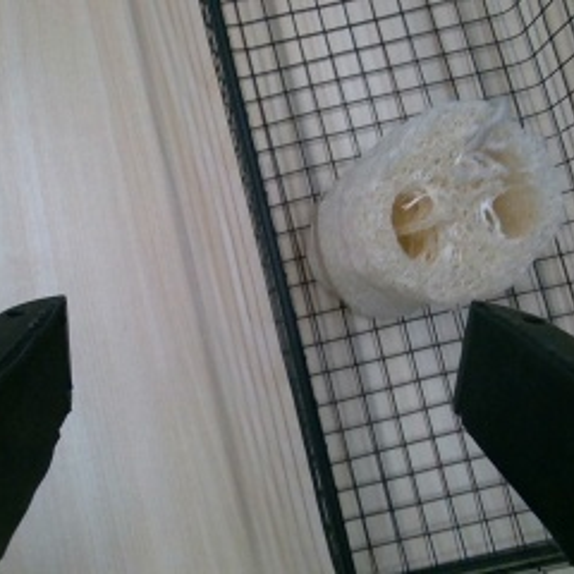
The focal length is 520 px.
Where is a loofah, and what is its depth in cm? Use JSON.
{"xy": [438, 221], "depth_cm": 16.1}
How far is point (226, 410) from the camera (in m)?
0.236
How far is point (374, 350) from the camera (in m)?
0.236
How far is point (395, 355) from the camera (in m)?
0.234
